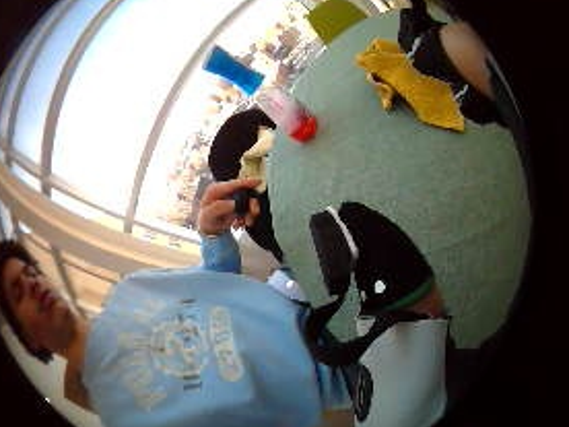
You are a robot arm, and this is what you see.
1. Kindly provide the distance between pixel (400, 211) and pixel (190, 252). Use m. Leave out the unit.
1.504
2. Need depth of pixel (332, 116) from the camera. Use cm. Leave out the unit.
28.8
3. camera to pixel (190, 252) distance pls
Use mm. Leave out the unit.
1259
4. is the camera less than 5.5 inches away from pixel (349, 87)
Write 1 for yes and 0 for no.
0
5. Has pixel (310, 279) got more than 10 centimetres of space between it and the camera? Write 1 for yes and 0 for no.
1
